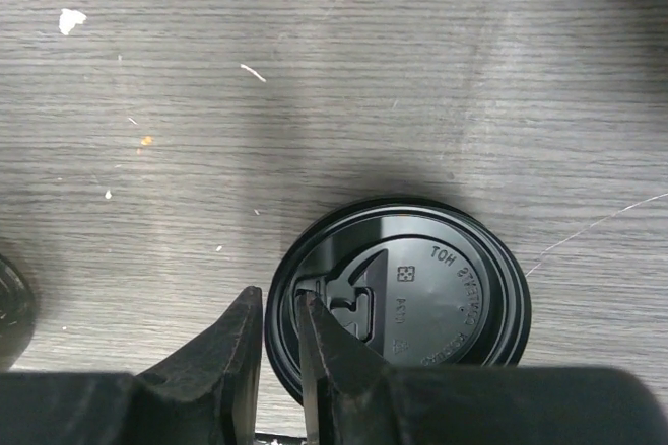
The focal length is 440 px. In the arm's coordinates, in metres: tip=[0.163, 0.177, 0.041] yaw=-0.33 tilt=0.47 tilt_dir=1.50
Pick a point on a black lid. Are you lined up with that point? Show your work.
Black lid: pixel (414, 274)
Going straight down, the gripper lands at: (282, 290)
Gap right in the image ≈ 0.046 m
Gap up in the image ≈ 0.004 m
Image right, in the arm's axes = (cos(yaw), sin(yaw)) = (cos(-0.33), sin(-0.33)) = (0.946, -0.324)
Image up, in the arm's axes = (-sin(yaw), cos(yaw)) = (0.324, 0.946)
Move = gap right * image right + gap up * image up = 0.046 * (0.946, -0.324) + 0.004 * (0.324, 0.946) = (0.045, -0.011) m
Target = tip + move = (0.163, 0.177) + (0.045, -0.011) = (0.208, 0.166) m
Distance to move = sqrt(0.045^2 + (-0.011)^2) = 0.046 m
Lined up (within 0.02 m)? 0.046 >= 0.02, so no
